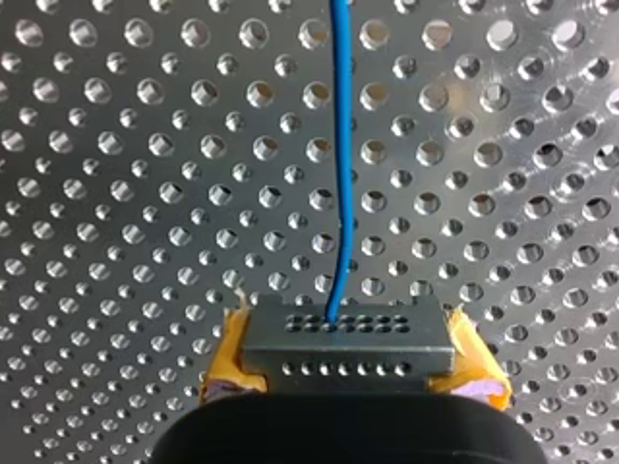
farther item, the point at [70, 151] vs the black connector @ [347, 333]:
the point at [70, 151]
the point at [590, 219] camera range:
0.21 m
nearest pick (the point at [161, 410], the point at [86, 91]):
the point at [86, 91]
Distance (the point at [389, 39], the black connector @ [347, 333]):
0.11 m
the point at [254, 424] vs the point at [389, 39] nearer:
the point at [254, 424]
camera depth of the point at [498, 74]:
0.19 m
